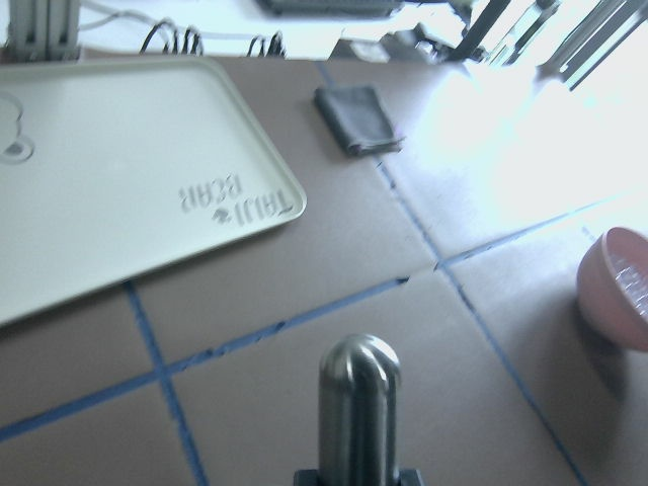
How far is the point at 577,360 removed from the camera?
62.0 centimetres

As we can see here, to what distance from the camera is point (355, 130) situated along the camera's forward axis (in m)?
0.68

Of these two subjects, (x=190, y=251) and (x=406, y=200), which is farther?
(x=406, y=200)

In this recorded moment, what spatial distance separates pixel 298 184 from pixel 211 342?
235mm

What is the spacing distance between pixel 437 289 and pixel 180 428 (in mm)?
345

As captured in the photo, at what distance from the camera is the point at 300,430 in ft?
1.38

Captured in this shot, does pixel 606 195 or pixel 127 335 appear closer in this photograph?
pixel 127 335

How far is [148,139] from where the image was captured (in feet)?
1.74

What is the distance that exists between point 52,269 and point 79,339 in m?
0.07

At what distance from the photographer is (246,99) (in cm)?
63.9

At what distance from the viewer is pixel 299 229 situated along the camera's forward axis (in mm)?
552

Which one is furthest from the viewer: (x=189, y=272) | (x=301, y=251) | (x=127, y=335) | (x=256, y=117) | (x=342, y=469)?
(x=256, y=117)

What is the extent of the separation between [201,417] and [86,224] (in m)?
0.21

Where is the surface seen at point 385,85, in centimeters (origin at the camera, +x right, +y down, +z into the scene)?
(10.4, -27.4, 80.4)

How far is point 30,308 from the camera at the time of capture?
1.255ft

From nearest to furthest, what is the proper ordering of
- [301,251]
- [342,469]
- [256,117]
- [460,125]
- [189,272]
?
[342,469], [189,272], [301,251], [256,117], [460,125]

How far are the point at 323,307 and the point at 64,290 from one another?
0.24 metres

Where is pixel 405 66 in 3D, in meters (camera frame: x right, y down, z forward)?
(0.150, -0.332, 0.871)

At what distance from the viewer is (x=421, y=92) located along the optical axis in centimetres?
84.0

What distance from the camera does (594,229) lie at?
824 mm

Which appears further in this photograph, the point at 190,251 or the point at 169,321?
the point at 190,251

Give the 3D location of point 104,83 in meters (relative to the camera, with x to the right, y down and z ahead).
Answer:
(-0.255, -0.189, 0.547)

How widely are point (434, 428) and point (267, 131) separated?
412mm
